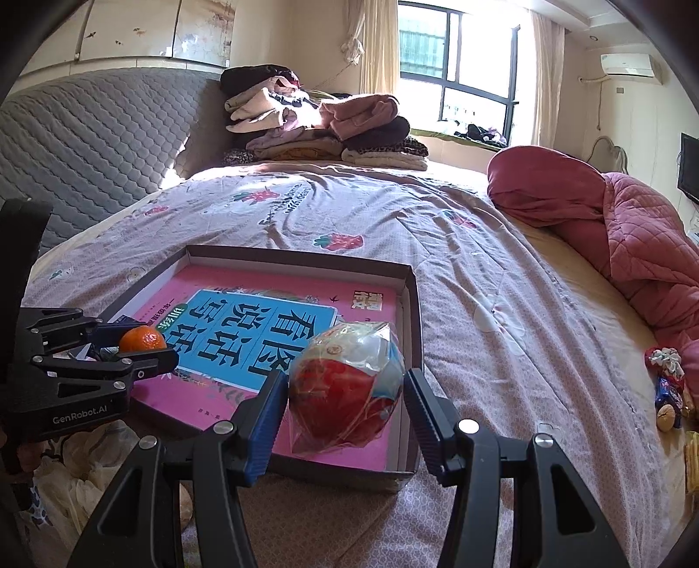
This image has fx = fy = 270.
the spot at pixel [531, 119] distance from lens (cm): 171.7
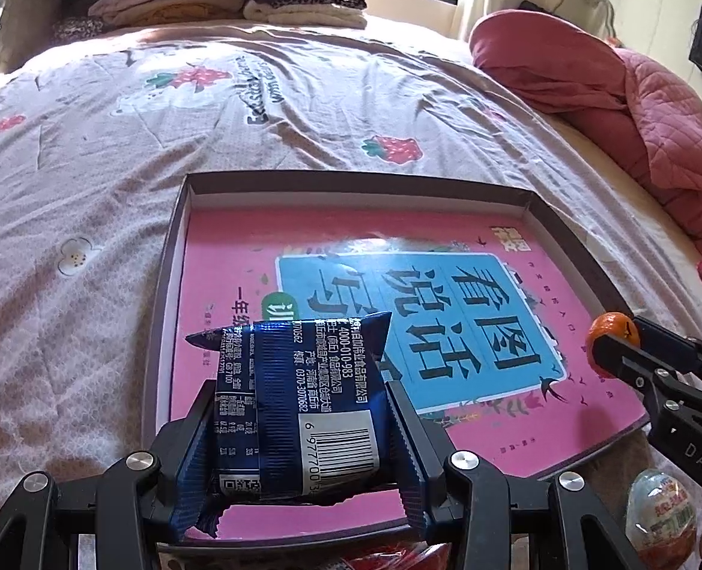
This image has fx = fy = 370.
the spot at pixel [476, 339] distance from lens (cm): 21.1
